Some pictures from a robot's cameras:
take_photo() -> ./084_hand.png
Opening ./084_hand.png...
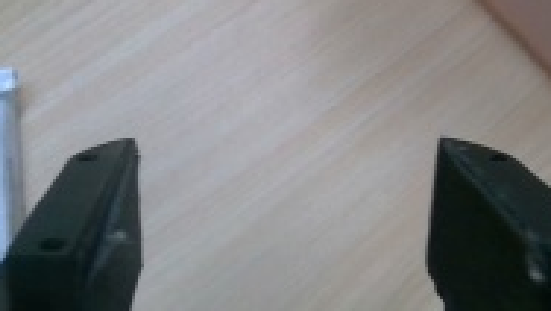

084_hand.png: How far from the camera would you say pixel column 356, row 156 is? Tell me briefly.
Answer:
202 millimetres from the camera.
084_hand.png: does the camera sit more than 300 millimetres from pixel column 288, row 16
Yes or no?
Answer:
No
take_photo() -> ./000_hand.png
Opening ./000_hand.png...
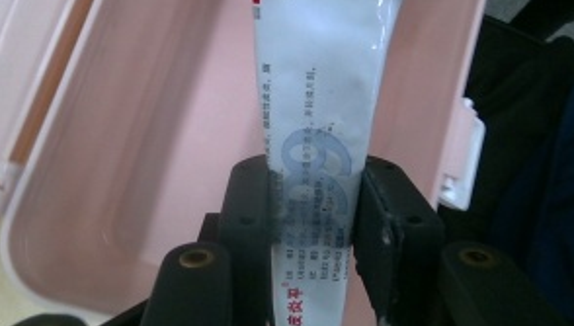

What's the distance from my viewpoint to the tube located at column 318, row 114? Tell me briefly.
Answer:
Looks like 90 millimetres.
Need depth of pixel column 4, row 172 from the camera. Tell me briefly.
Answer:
The depth is 146 millimetres.
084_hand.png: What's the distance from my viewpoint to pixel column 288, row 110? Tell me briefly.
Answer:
201 millimetres.
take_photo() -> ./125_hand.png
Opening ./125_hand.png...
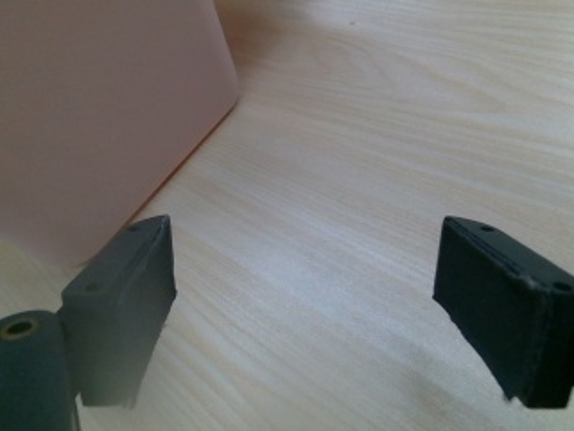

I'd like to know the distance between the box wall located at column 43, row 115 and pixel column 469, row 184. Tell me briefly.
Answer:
About 172 millimetres.
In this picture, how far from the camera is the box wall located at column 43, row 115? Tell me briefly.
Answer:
Its depth is about 138 millimetres.
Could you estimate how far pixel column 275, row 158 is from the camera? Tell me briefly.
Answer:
Close to 200 millimetres.
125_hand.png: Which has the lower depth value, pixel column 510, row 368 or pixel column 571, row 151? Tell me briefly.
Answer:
Pixel column 510, row 368 is in front.
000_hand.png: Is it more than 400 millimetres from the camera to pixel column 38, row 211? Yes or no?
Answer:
No
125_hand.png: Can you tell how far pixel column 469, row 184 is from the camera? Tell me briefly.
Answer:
170 millimetres, roughly.
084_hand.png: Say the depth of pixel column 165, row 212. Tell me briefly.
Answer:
182 millimetres from the camera.
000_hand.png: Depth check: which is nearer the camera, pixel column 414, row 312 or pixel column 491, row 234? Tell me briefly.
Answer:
Pixel column 414, row 312 is the nearer one.
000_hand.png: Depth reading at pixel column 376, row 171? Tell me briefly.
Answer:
It's 97 millimetres away.
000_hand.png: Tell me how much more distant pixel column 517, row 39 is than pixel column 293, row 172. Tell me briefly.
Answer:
By about 321 millimetres.
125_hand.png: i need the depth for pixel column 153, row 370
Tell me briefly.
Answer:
Estimated at 156 millimetres.
